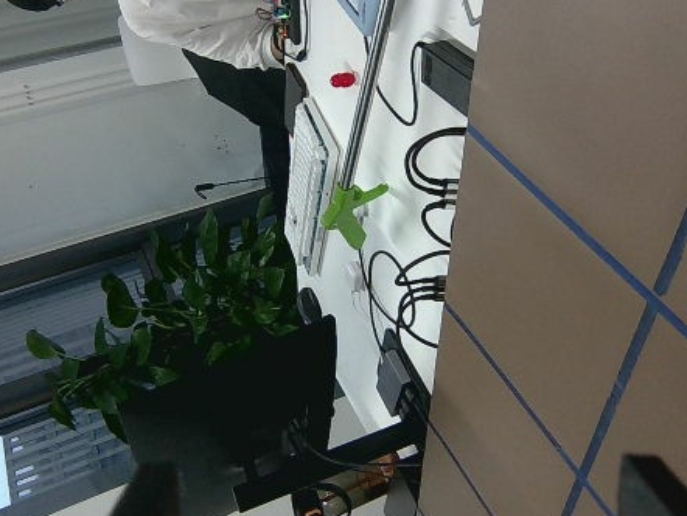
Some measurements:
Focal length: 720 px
What distance is the point at (644, 285) from the camera at (m)?
0.510 m
Find the depth of the point at (589, 453). Measure in m.
0.649 m
Estimate how far from the lens the point at (305, 157) is. Measure in m.
1.277 m
distance camera the point at (205, 14)
Measure in m.
1.504 m
dist the point at (496, 285) to the point at (305, 157) (m)?
0.646 m
